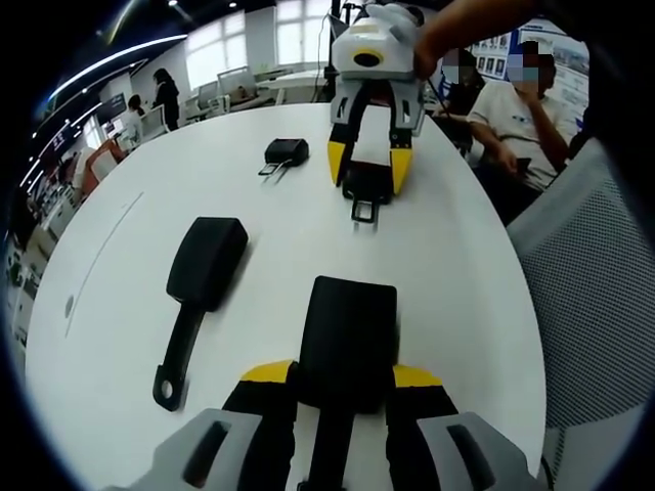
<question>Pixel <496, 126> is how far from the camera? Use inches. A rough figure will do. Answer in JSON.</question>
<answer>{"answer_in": 24}</answer>
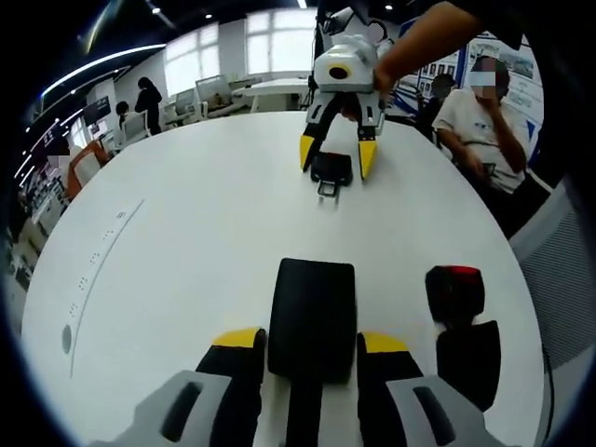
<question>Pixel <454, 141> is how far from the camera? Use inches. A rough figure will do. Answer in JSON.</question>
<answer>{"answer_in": 27}</answer>
